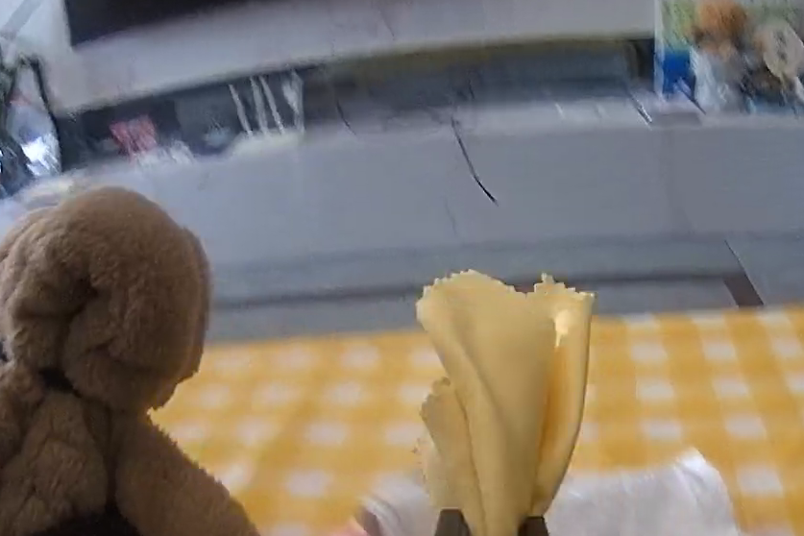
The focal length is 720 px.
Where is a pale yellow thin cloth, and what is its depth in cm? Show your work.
Location: (503, 406)
Endpoints: (422, 464), (564, 475)
Size in pixels = √((564 − 422)² + (475 − 464)²) = 142 px
True size ≈ 2.7 cm
Depth = focal length × true size / size in pixels = 720 × 2.7 / 142 = 13.7 cm
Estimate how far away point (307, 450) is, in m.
0.511
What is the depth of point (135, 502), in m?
0.139
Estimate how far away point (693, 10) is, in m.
1.605
